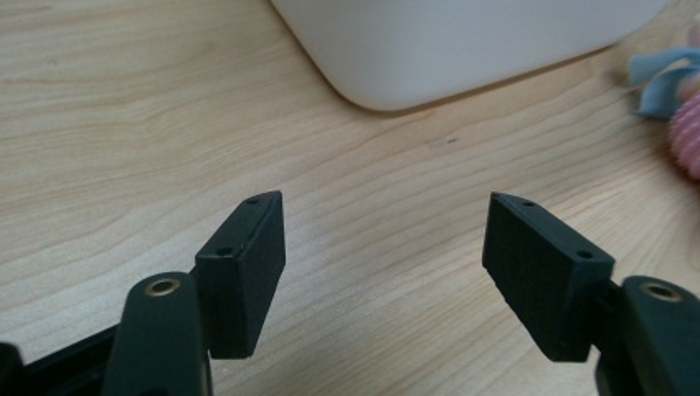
what is distance of the point at 177,177 to the camera
A: 0.288 m
B: 0.155 m
=> B
the point at 641,146 or the bin at pixel 463,50 nearer to camera
A: the point at 641,146
B: the bin at pixel 463,50
=> B
distance from camera to the toy at pixel 672,91?
A: 0.102 m
B: 0.050 m
C: 0.209 m
=> C
I want the one farther from the camera, the point at 570,319 or the point at 487,73.
A: the point at 570,319
B: the point at 487,73
=> B
How far is the point at 339,60 from me, looking through this camera?
A: 0.021 m
B: 0.084 m
C: 0.167 m
D: 0.042 m
=> C
Tell me how far into the scene the point at 283,309 sits, measured from the camera.
A: 0.075 m
B: 0.134 m
C: 0.042 m
=> B
What is the distance between the camera and the point at 375,367?
A: 0.271 m
B: 0.060 m
C: 0.128 m
=> C
Between the toy at pixel 672,91 and the bin at pixel 463,50, what's the distance?
A: 0.067 m
B: 0.146 m
=> B
